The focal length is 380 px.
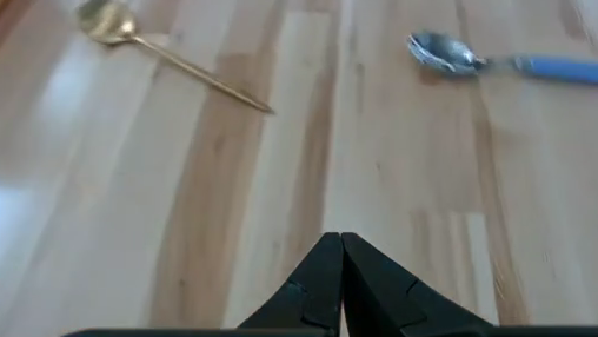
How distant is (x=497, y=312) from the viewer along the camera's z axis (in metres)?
0.178

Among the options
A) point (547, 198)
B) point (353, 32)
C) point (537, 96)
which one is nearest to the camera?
point (547, 198)

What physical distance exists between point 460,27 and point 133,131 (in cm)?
24.6

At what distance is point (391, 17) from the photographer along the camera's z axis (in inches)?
11.74

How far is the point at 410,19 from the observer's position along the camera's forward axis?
0.968ft

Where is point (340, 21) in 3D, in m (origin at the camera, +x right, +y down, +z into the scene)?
(0.032, -0.113, 0.298)

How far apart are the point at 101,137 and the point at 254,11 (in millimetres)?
153

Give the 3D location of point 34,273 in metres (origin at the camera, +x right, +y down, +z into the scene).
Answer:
(-0.142, 0.057, 0.204)

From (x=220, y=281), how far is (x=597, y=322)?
18.4 cm

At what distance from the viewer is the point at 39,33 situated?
31.5cm

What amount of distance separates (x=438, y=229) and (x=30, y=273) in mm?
222

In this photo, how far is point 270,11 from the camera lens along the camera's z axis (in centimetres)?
31.1

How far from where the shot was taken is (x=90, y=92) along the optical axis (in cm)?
27.5

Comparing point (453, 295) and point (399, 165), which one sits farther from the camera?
point (399, 165)

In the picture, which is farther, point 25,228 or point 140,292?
point 25,228

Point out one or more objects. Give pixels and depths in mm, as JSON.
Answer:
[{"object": "blue-handled spoon", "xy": [540, 66], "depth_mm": 250}, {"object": "gold spoon", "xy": [115, 22], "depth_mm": 298}]

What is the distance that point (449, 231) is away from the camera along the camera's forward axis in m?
0.202

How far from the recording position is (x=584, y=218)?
7.88 inches
